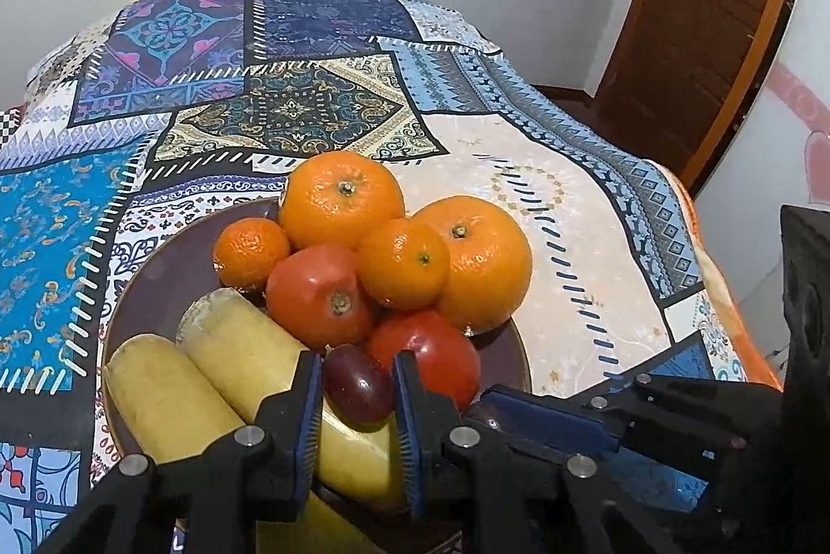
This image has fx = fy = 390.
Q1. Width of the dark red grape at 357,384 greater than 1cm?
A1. yep

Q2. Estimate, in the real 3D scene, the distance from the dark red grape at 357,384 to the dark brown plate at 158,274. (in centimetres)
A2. It comes to 11.5cm.

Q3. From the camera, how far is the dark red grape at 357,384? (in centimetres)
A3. Approximately 11.5cm.

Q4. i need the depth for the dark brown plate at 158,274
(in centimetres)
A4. Around 16.8cm.

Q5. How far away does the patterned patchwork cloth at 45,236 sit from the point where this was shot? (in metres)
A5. 0.194m or so.

